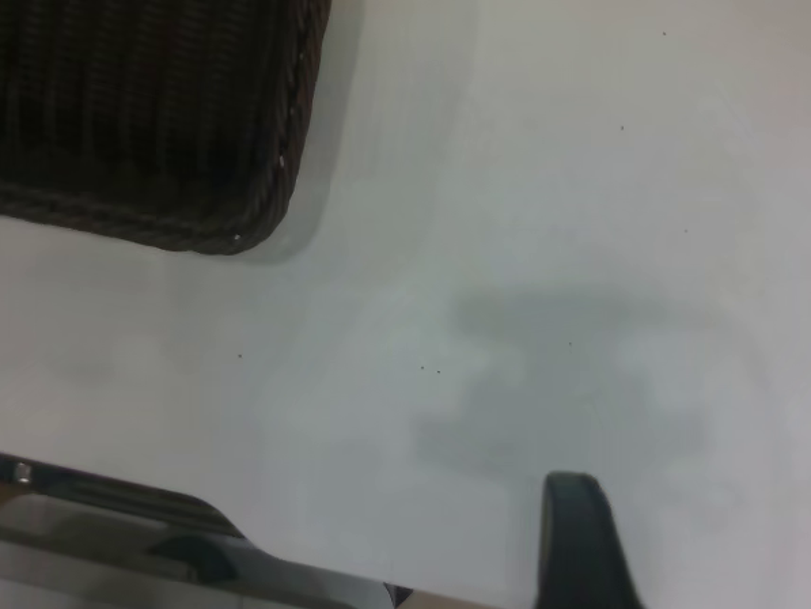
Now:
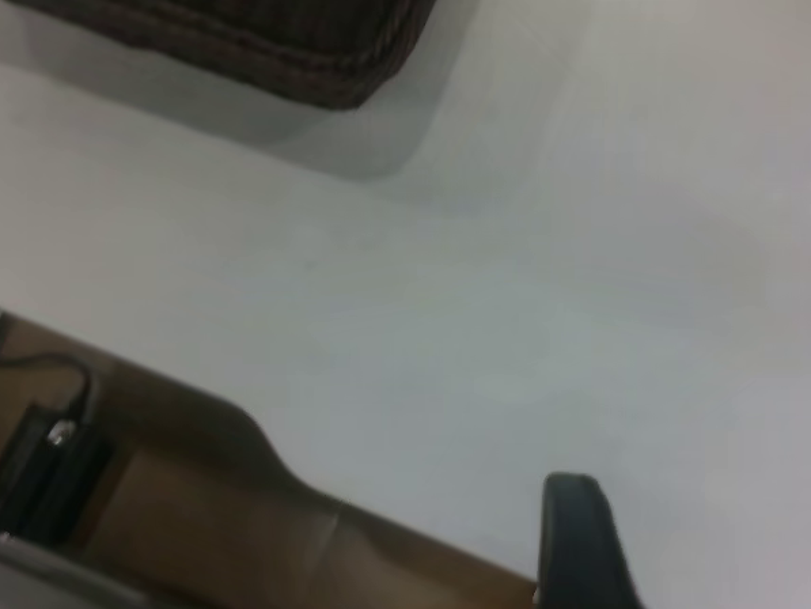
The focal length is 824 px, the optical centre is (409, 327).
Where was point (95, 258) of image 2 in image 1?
[39, 384]
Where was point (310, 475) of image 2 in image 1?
[278, 550]
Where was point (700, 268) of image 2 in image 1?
[601, 304]
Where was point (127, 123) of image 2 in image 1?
[32, 241]
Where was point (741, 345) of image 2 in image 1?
[643, 373]
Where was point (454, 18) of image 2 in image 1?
[334, 73]
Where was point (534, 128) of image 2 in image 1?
[431, 184]
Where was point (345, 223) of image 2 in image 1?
[265, 311]
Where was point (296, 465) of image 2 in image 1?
[264, 544]
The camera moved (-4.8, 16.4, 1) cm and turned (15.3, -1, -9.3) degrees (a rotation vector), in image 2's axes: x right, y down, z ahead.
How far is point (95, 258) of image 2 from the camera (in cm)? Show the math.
Same point in image 1: (39, 384)
Lens distortion: small
Without the rotation = (39, 384) rotated by (-15.3, 1, 9.3) degrees = (17, 549)
Shift in y = 549 - 258 = 291 px
Pixels from centre = 549 - 327 = 222 px
Depth = (focal length * move down - pixels from centre * move ahead) / shift = (824 * 16.4 - 222 * 1) / 291 = (13513.6 - 222) / 291 = 13291.6 / 291 = 45.7 cm
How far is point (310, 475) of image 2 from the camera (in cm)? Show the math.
Same point in image 1: (278, 550)
Lens distortion: small
Without the rotation = (278, 550) rotated by (-15.3, 1, 9.3) degrees = (221, 782)
Shift in y = 782 - 475 = 307 px
Pixels from centre = 782 - 327 = 455 px
Depth = (focal length * move down - pixels from centre * move ahead) / shift = (824 * 16.4 - 455 * 1) / 307 = (13513.6 - 455) / 307 = 13058.6 / 307 = 42.5 cm
